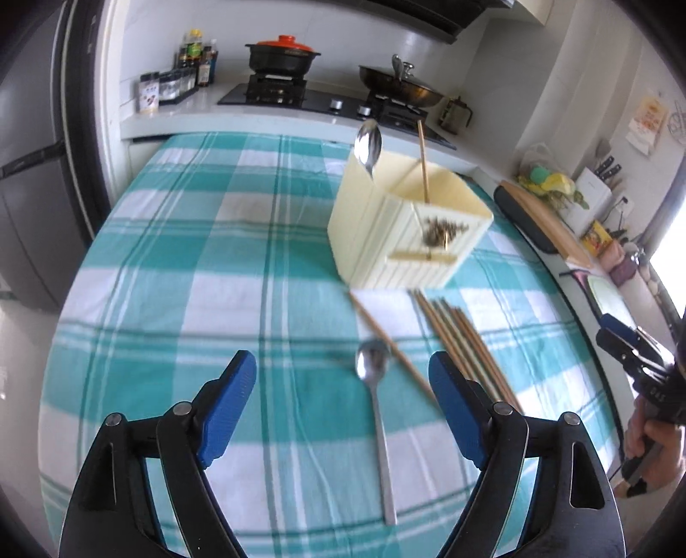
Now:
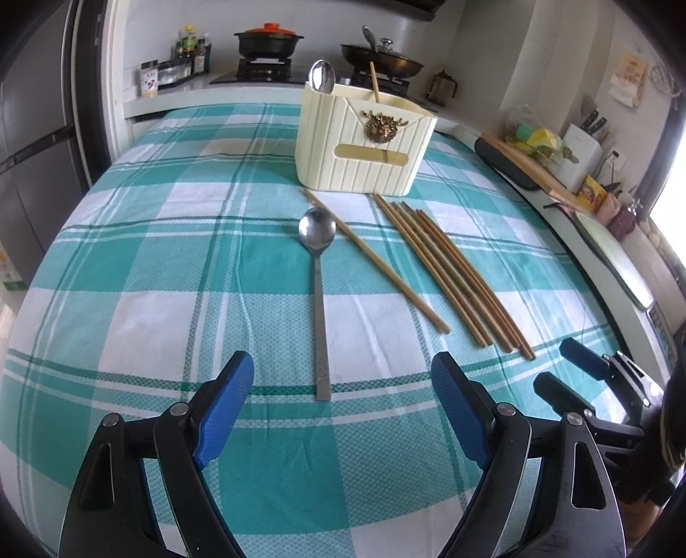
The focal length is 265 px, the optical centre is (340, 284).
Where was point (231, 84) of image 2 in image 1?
[242, 108]
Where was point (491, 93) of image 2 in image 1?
[509, 129]
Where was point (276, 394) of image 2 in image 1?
[355, 527]
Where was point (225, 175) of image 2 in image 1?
[254, 264]
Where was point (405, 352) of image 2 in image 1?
[449, 474]
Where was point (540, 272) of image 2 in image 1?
[552, 355]
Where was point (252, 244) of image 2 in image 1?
[306, 381]
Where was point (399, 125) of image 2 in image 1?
[459, 230]
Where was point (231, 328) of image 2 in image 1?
[306, 479]
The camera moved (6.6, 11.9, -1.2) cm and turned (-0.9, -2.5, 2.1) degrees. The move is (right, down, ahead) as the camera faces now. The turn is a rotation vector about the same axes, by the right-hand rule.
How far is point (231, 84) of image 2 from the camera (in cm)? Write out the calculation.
In image 1: (242, 108)
Lens distortion: too large to triangulate
Depth by eye ≈ 53.0 cm
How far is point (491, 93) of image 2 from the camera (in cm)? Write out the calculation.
In image 1: (509, 129)
Lens distortion: too large to triangulate
Depth by eye ≈ 72.7 cm
